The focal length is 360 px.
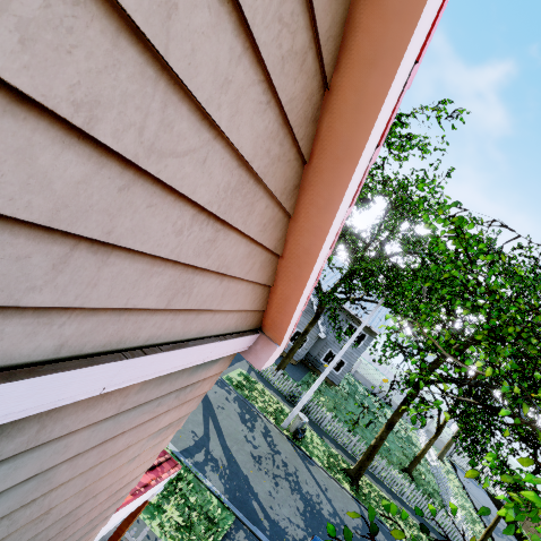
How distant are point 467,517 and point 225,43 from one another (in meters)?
32.7

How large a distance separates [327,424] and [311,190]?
72.0ft

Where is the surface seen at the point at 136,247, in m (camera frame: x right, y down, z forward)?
(-0.45, -0.08, 1.29)

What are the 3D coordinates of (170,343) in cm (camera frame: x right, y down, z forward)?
(-54, 41, 206)

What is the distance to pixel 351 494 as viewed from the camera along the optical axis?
16.8 metres

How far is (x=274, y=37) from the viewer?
1154 mm

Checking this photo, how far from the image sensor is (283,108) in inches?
56.9

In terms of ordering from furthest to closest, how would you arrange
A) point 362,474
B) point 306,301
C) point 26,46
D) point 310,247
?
1. point 362,474
2. point 306,301
3. point 310,247
4. point 26,46

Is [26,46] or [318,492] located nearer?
[26,46]

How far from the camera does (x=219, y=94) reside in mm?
1128

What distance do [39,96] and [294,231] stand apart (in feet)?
5.75

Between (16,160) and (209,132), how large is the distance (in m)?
0.57

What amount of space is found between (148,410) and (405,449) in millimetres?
31581

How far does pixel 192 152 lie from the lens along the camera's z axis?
121cm

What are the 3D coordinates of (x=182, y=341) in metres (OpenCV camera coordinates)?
(-0.51, 0.42, 2.19)

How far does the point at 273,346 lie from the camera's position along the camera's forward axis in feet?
11.7

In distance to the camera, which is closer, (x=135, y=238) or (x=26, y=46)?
(x=26, y=46)

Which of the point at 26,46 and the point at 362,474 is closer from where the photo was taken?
the point at 26,46

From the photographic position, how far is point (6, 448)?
4.88 ft

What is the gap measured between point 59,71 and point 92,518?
3.66 m

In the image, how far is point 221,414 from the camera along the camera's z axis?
15871 millimetres

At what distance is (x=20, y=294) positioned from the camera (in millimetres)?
1042

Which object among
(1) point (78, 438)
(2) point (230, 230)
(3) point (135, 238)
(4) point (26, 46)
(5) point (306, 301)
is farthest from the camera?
(5) point (306, 301)
